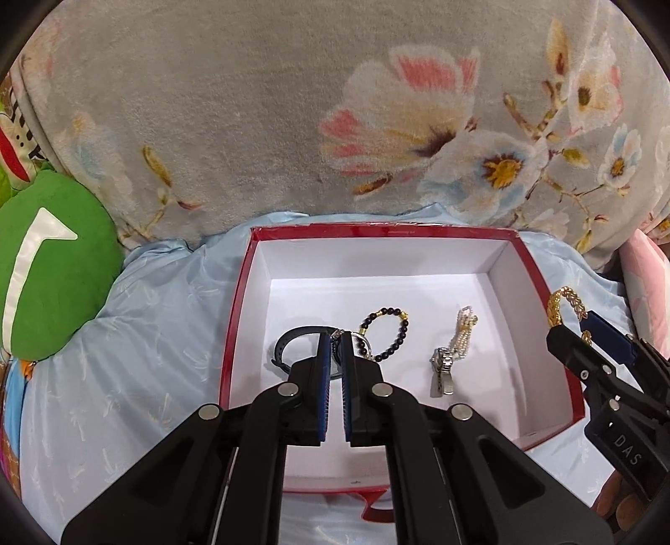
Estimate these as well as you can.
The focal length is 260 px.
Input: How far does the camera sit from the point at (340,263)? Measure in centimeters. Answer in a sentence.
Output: The distance from the camera to the point at (340,263) is 31 cm.
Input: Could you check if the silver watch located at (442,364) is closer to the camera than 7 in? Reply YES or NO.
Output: NO.
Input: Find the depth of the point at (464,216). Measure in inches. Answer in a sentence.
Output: The estimated depth of the point at (464,216) from the camera is 15 in.
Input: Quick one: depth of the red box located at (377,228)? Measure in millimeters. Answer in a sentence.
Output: The red box located at (377,228) is at a depth of 272 mm.
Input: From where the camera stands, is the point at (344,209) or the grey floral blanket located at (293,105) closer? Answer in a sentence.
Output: The point at (344,209) and the grey floral blanket located at (293,105) differ in depth, and the closer of them is the grey floral blanket located at (293,105).
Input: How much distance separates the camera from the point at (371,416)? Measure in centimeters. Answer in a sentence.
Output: Relative to the camera, the point at (371,416) sits at a depth of 7 cm.
